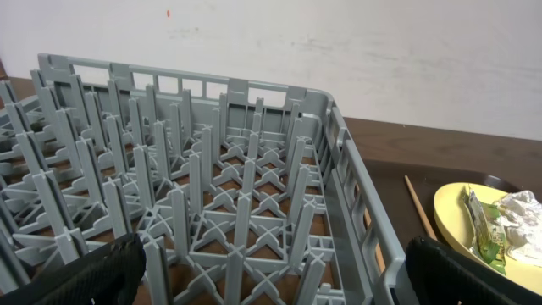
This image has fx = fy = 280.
**Figure out the distance from the fingertips to the plate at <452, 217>. Give it in centimetres. Tell me briefly.**
Distance from the fingertips to the plate: 36.1 cm.

**Sideways distance, fingertips to the wooden chopstick at <426, 224> in centimetres? Answer in a sentence.**
To be in line with the wooden chopstick at <426, 224>, the fingertips should slide 19.5 cm right.

**How far forward until the jaws are level with the wooden chopstick at <426, 224> in centimetres? Answer in a sentence.**
Looking down the gripper's axis, the fingertips are behind the wooden chopstick at <426, 224> by 20.2 cm.

